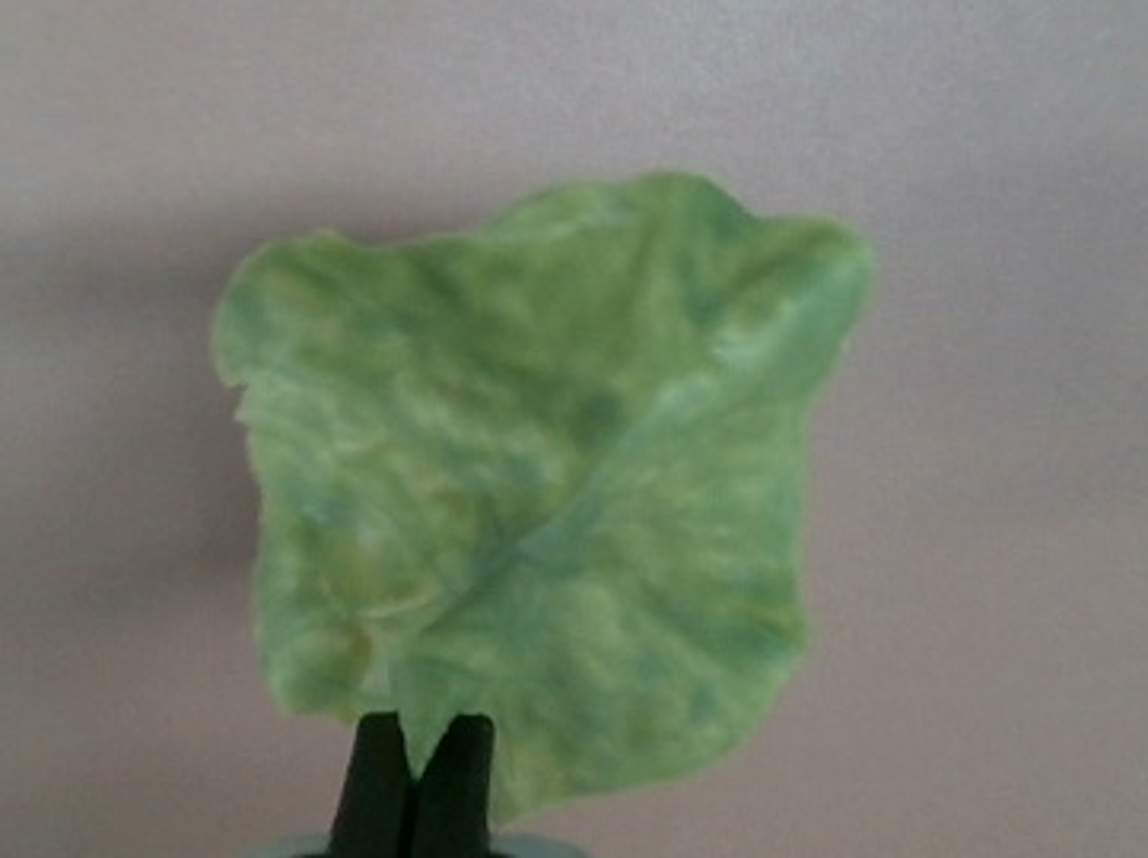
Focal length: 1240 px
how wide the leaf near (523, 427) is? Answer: Roughly 7.2 cm.
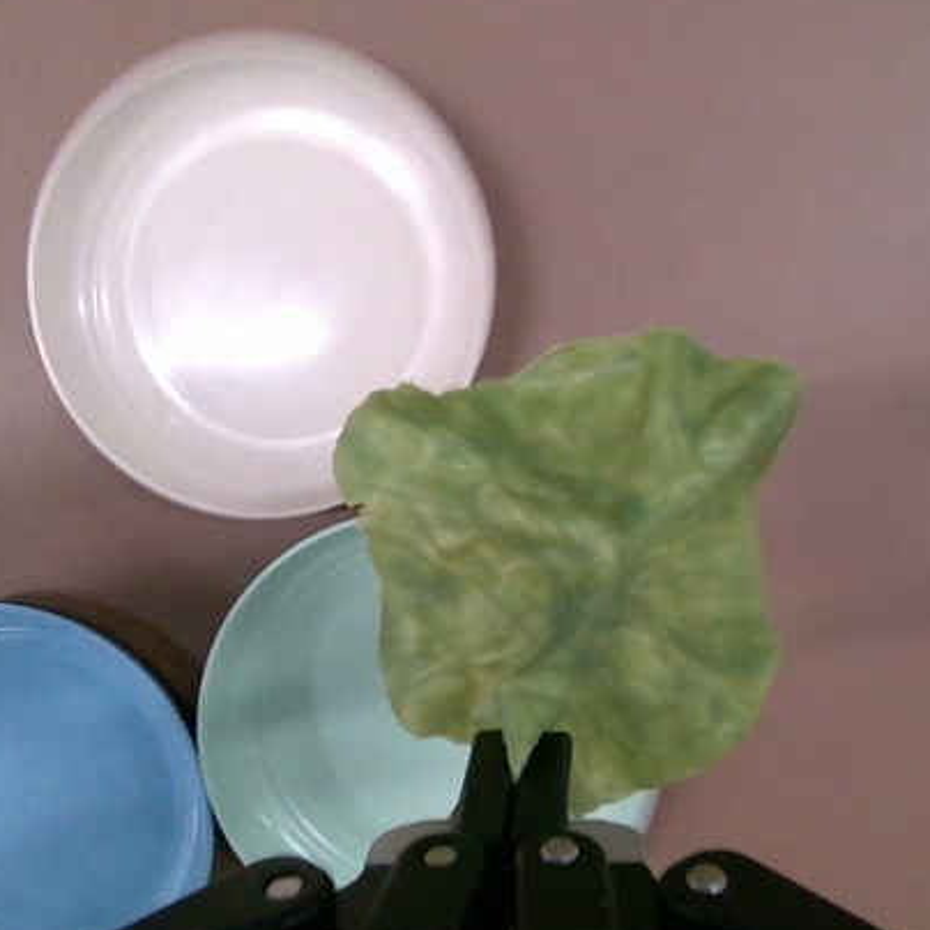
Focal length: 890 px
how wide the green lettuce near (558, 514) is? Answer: Roughly 7.0 cm.
